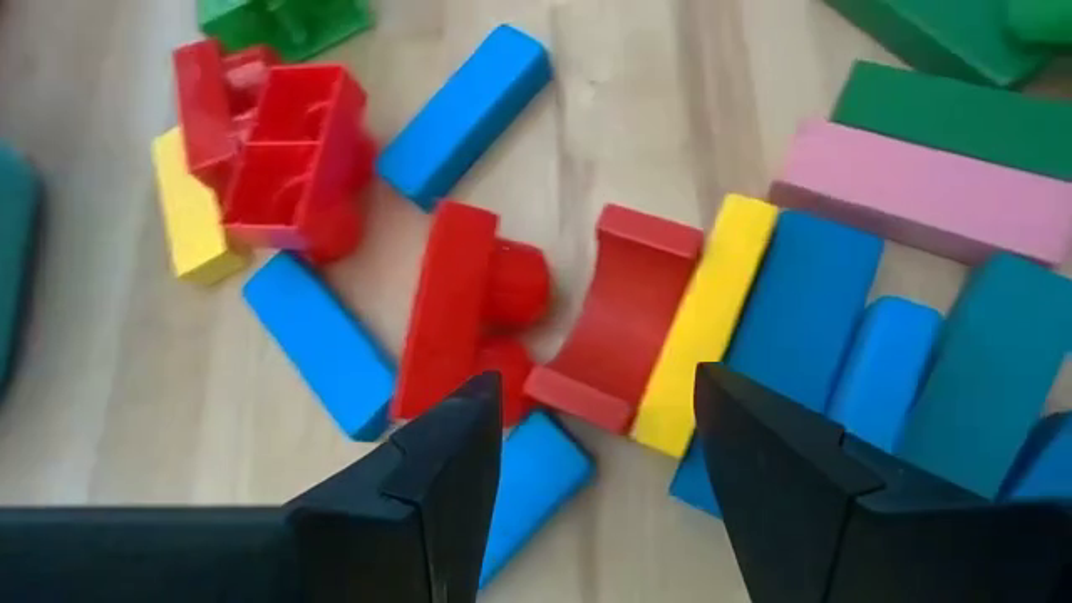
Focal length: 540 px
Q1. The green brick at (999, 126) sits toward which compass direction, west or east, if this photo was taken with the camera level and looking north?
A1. east

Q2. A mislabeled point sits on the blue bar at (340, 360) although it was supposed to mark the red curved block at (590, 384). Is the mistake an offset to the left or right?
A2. left

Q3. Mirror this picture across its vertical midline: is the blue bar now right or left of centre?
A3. right

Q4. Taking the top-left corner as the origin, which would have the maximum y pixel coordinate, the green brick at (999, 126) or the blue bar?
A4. the blue bar

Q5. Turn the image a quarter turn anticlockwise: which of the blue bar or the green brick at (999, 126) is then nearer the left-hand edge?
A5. the green brick

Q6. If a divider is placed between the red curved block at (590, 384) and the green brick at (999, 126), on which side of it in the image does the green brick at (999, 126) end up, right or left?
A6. right

